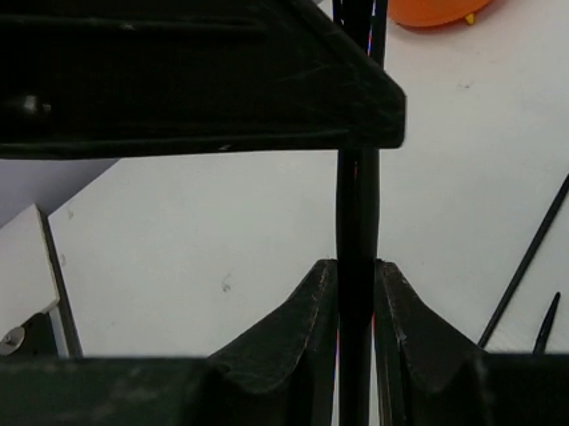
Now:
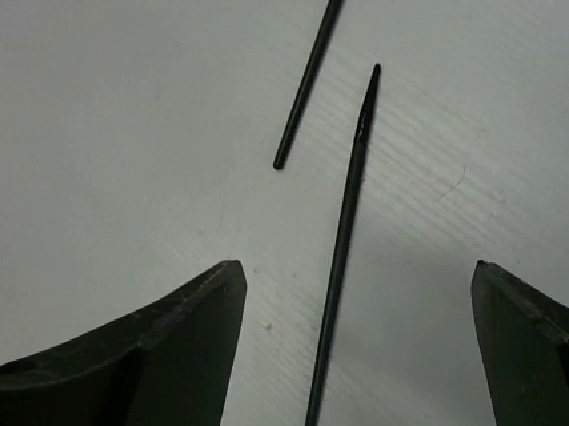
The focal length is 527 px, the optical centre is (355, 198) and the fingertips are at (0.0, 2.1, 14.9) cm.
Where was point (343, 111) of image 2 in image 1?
[530, 320]
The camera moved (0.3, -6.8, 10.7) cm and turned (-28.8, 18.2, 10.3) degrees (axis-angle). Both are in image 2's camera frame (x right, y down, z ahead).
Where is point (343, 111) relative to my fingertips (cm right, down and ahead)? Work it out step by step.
Match in image 1: (530, 320)
Lens distortion: small
Without the rotation = (530, 320) rotated by (28.8, -18.2, -10.3) degrees = (350, 31)
Disparity in y = 31 - 111 = -80 px
Pixels from centre = 31 - 198 = -167 px
Depth = (focal length * move down - pixels from centre * move ahead) / disparity = (527 * (-6.8) - (-167) * 10.7) / (-80) = (-3583.6 - (-1786.9)) / (-80) = -1796.7 / (-80) = 22.5 cm
Right of the camera = (x - centre x) * depth / focal length = (343 - 355) * 22.5 / 527 = -0.5 cm
Down from the camera = (y - centre y) * depth / focal length = (111 - 198) * 22.5 / 527 = -3.7 cm
Offset = (right, down, depth) - fingertips = (-0.5, -3.7, 22.5) - (0.0, 2.1, 14.9) = (-0.5, -5.8, 7.6) cm
If I closed now, would that point be between the fingertips? no
